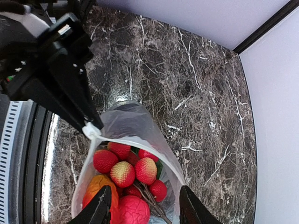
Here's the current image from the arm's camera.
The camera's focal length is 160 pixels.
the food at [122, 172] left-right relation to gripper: left
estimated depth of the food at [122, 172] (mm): 200
